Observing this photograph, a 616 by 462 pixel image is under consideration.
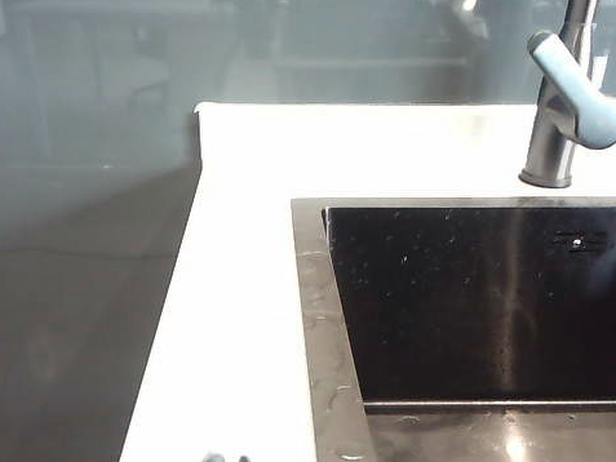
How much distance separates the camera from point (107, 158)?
602mm

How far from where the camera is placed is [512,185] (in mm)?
563

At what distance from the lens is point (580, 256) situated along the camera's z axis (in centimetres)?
51.6

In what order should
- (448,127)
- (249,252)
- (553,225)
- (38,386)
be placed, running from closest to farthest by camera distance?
(249,252)
(553,225)
(448,127)
(38,386)

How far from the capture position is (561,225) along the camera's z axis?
50.3 cm

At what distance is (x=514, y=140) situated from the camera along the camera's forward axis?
60.4 centimetres

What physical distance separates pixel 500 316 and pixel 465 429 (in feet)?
0.358

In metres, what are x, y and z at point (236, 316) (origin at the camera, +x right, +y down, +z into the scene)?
(-0.041, 0.050, 0.336)

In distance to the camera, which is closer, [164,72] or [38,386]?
[164,72]

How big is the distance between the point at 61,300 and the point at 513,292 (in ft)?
1.597

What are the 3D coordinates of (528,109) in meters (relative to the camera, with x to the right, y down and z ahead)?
(0.221, -0.122, 0.602)

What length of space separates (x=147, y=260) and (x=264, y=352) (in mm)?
385

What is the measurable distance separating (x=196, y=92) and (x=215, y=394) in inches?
15.08

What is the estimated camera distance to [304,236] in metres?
0.433

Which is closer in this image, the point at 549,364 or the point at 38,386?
the point at 549,364

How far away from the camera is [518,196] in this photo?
1.684 feet

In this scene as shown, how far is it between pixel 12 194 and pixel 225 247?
0.319 meters

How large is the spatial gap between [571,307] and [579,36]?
233 mm

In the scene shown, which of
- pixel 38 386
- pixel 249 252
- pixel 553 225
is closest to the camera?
pixel 249 252

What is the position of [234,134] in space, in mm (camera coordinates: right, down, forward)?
(-74, -97, 591)

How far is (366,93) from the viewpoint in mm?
602

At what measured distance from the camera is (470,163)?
611 mm
